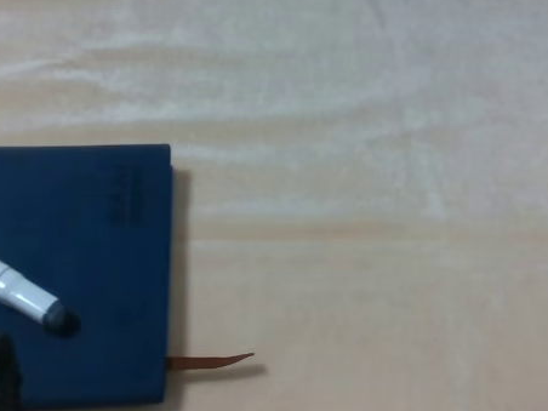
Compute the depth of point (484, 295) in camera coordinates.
0.413 m
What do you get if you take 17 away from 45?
28
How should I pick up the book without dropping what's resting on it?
Keep it level, or clear the top first
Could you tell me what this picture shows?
A dark blue book with a brown ribbon sticking out lies on a pale, wrinkled cloth, with a white marker-like object with a dark tip on top of it.
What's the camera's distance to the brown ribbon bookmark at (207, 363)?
0.372 m
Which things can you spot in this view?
book, ribbon, marker, pale cloth
